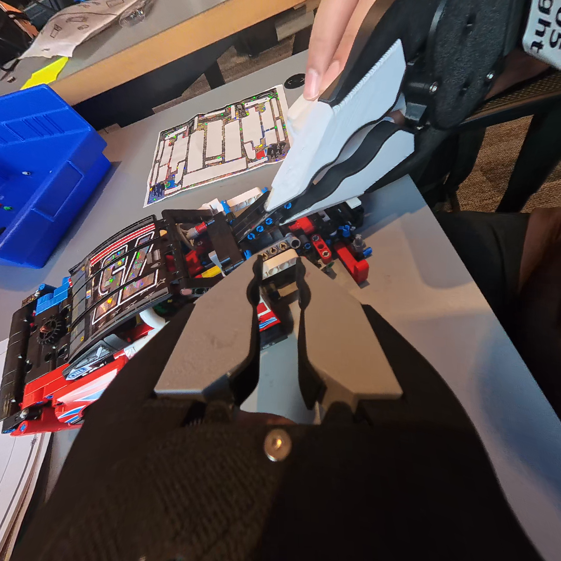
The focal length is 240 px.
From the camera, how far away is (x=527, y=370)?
133mm

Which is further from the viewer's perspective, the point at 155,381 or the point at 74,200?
the point at 74,200

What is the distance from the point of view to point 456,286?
0.532ft

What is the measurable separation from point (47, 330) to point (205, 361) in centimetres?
17.0

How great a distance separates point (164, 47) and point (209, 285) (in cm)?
40.2

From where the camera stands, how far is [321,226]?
17.6cm

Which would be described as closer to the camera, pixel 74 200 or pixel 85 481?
pixel 85 481

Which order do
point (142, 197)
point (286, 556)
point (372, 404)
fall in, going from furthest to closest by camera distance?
1. point (142, 197)
2. point (372, 404)
3. point (286, 556)

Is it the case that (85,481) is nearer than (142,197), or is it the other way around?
(85,481)

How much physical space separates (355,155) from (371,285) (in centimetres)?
9.1

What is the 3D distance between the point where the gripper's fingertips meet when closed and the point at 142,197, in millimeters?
257

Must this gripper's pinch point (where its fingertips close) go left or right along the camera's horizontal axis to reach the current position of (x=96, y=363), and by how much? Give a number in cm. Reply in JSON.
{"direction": "left", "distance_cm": 11.7}

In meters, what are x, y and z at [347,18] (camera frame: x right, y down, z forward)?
(0.034, -0.132, 0.119)

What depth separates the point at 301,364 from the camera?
7.5cm

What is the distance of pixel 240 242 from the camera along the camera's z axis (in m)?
0.16

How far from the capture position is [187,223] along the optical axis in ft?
0.60

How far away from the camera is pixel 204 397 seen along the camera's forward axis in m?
0.06

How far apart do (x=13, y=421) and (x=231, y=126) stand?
365 millimetres

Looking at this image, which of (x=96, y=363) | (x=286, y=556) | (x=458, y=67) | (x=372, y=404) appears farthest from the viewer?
(x=96, y=363)

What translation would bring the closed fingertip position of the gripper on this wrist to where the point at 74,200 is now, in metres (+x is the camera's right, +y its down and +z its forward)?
(-0.273, -0.092, 0.161)

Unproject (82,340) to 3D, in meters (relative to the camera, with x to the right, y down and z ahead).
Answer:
(-0.120, 0.037, 0.143)

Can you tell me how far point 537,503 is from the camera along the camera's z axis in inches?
4.39

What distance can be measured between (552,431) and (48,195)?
0.48 m

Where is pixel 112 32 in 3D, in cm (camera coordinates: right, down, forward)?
(-27.3, -40.4, 38.3)

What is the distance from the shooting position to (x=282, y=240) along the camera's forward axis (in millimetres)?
167

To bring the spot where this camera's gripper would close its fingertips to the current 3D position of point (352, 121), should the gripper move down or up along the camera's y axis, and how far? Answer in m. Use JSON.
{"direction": "up", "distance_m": 0.069}

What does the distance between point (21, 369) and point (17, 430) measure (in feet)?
0.14
